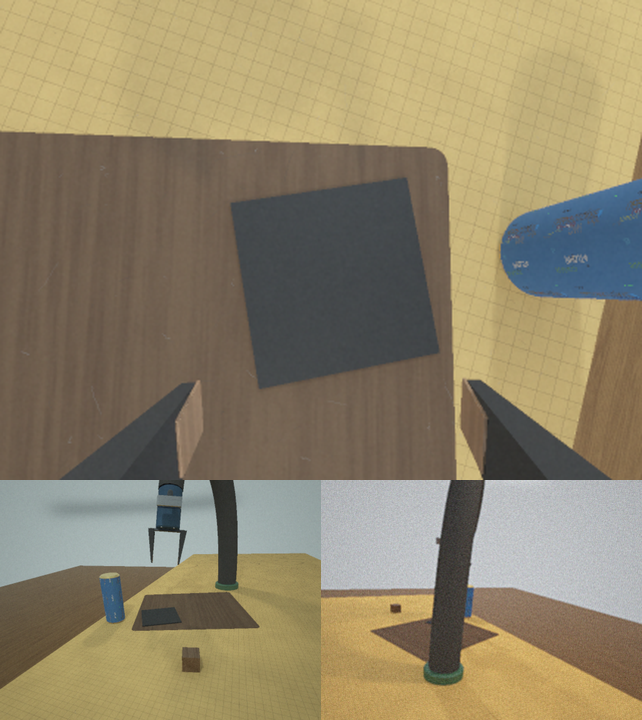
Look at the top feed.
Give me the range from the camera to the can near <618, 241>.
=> Approx. 19.1 cm.
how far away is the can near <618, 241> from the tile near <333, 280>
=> Approx. 14.5 cm.
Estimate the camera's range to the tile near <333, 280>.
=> Approx. 28.2 cm.
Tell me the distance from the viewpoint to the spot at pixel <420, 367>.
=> Approx. 28.5 cm.
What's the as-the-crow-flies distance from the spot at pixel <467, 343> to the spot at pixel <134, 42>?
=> Approx. 26.5 cm.
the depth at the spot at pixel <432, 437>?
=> Approx. 28.2 cm.
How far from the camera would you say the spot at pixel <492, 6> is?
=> Approx. 31.3 cm.
